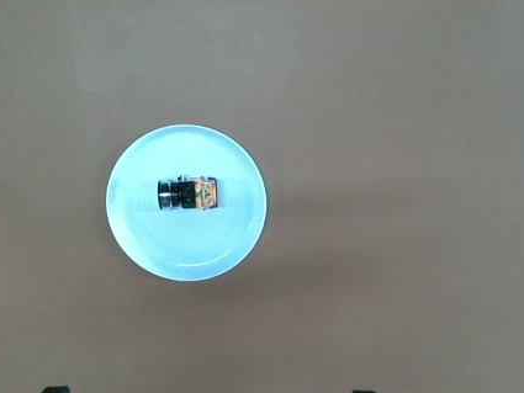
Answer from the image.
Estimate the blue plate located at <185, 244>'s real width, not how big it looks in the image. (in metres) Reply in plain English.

Around 0.185 m across.

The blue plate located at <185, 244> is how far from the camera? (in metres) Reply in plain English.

Close to 0.579 m.

